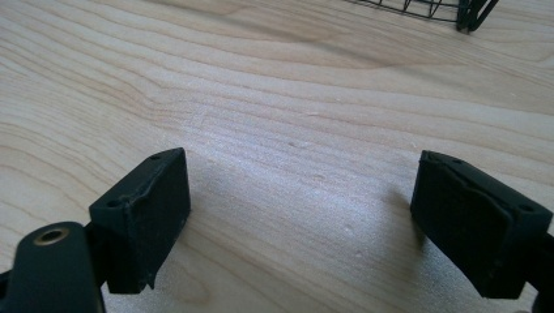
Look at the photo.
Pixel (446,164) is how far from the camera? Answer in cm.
around 7.7 centimeters
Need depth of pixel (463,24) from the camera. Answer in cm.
around 14.1 centimeters
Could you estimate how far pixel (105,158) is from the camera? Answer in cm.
around 11.0 centimeters
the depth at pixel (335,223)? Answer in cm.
around 9.9 centimeters
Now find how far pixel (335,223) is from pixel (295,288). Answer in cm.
around 2.5 centimeters
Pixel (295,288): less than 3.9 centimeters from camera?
no
